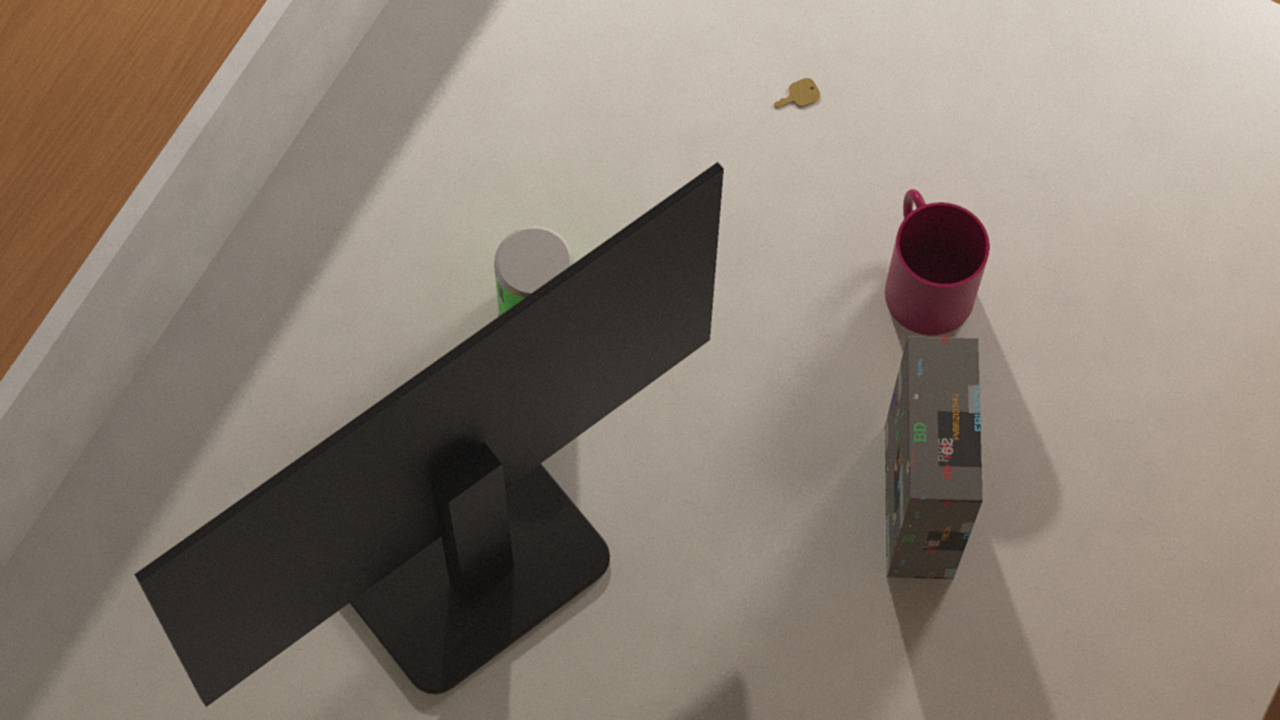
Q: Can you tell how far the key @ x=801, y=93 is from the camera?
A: 264 centimetres
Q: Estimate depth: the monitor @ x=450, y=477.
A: 218 centimetres
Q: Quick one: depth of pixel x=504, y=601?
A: 242 centimetres
